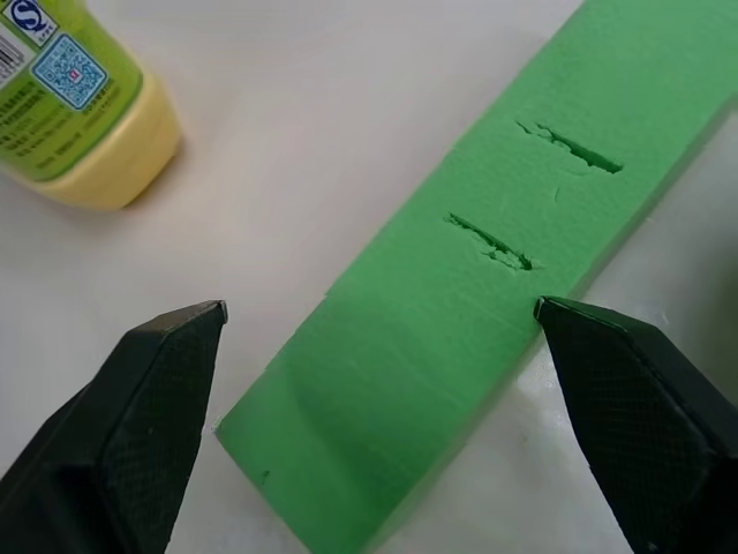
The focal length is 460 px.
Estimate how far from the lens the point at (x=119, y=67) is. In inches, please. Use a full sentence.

The camera is separated from the point at (x=119, y=67) by 6.1 in.

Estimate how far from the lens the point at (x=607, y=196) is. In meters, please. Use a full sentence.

From where the picture was taken, the point at (x=607, y=196) is about 0.104 m away.

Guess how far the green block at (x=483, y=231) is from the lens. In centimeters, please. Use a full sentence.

The green block at (x=483, y=231) has a depth from the camera of 10.7 cm.

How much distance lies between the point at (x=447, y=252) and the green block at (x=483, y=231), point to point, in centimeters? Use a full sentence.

Taking depth into account, the point at (x=447, y=252) and the green block at (x=483, y=231) are 1.0 cm apart.

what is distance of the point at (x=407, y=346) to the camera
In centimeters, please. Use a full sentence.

The camera sees the point at (x=407, y=346) at a depth of 9.6 cm.

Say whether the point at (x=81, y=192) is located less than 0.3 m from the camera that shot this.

Yes.

